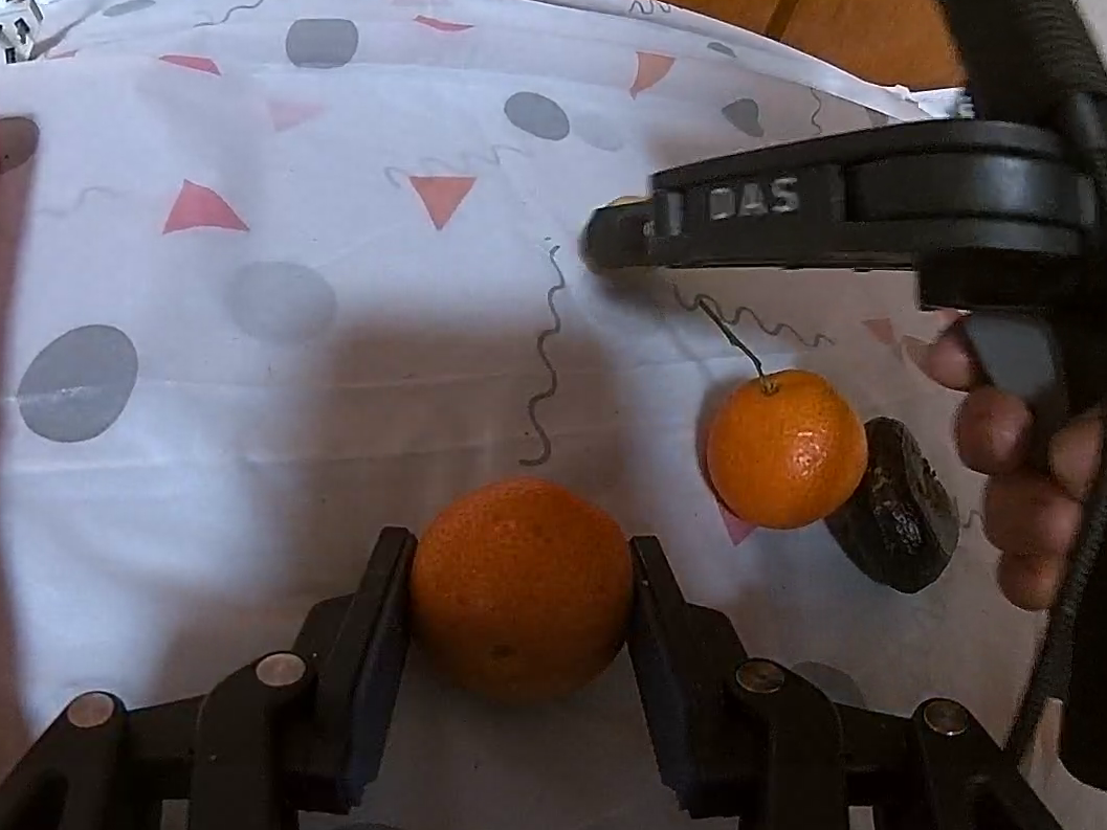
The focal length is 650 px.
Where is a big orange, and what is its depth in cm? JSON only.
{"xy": [521, 589], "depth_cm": 9.5}
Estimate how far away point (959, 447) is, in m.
0.11
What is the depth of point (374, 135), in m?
0.22
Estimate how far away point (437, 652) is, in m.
0.10
